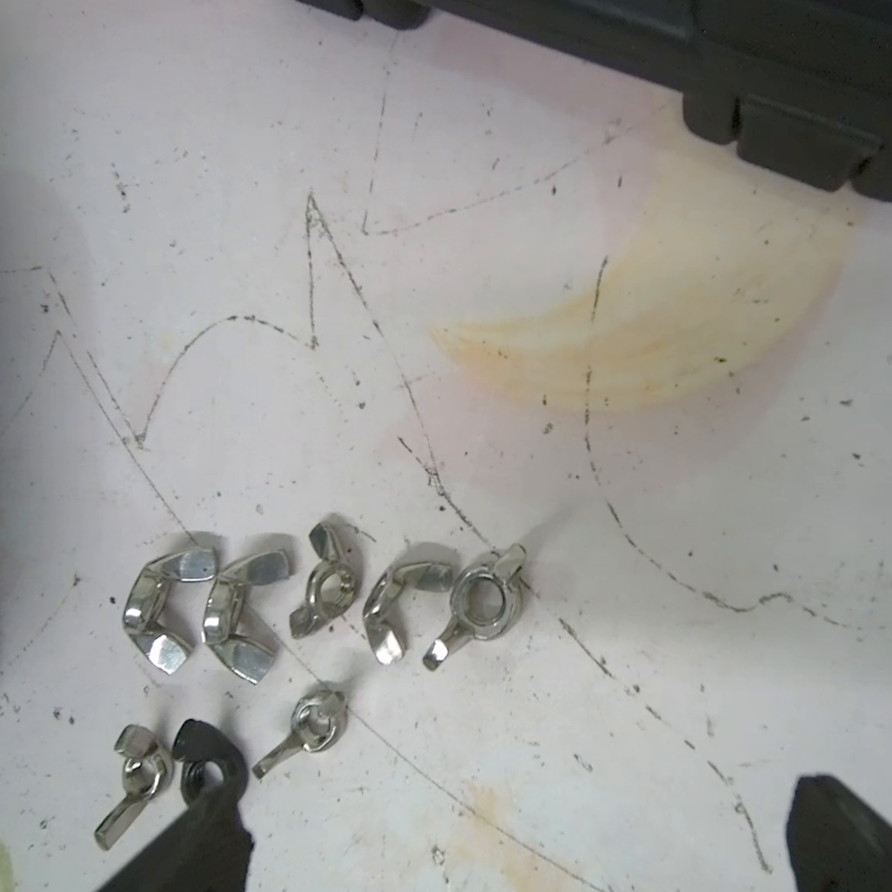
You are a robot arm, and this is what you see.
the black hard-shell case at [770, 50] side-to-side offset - Right 5.3 cm
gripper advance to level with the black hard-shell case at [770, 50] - 8.7 cm
